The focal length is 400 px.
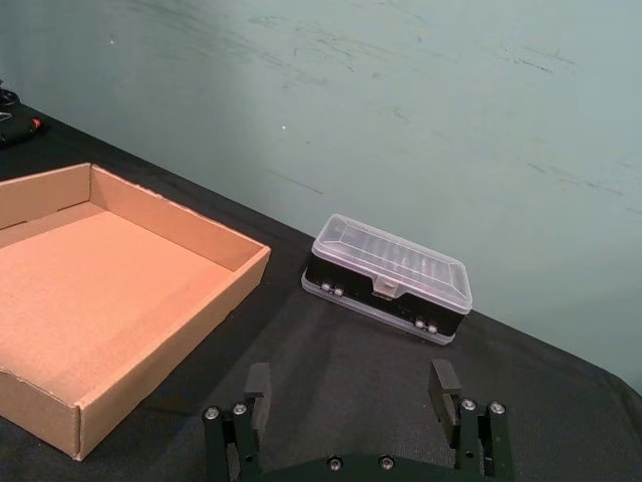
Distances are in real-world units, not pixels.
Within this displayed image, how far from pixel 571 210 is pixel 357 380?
0.500 metres

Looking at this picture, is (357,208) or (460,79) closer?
(460,79)

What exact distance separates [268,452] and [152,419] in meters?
0.069

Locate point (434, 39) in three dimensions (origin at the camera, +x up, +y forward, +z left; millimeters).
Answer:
(305, 591, -173)

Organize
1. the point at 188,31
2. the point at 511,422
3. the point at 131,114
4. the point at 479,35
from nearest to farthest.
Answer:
the point at 511,422
the point at 479,35
the point at 188,31
the point at 131,114

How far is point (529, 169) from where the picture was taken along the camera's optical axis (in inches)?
24.08

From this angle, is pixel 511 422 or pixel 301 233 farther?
pixel 301 233

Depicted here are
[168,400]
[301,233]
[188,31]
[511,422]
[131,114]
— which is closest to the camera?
[168,400]

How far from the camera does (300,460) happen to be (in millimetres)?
232

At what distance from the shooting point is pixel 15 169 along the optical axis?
0.403 m

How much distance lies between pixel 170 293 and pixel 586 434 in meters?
0.374

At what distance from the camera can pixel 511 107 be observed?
590mm

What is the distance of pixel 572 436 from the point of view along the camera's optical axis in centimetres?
33.1

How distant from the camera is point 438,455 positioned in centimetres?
26.9

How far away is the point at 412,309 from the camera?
369 millimetres

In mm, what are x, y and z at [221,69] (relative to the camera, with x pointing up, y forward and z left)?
(318, 727, 183)

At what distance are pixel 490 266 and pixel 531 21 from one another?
1.243ft

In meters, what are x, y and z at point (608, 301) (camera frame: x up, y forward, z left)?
(-0.098, 0.642, -0.473)

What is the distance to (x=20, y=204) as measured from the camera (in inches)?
12.72

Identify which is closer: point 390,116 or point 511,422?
point 511,422

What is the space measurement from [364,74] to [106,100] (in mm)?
568

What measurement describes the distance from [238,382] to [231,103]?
60.7 centimetres

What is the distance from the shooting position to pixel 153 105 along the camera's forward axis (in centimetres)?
80.5
